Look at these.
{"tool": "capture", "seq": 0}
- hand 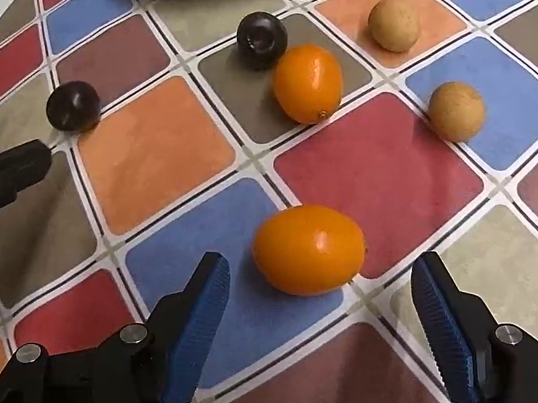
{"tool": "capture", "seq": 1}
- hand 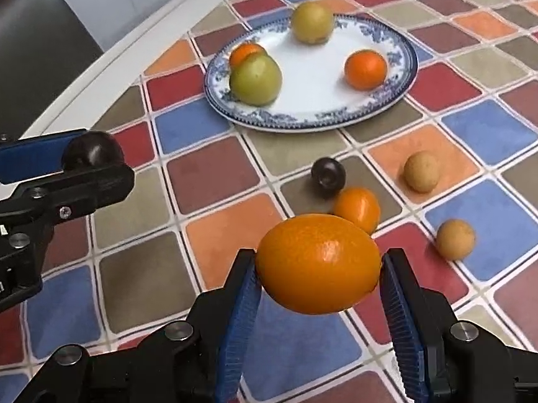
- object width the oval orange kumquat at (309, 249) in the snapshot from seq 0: 4 cm
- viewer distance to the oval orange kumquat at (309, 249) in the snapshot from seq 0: 12 cm
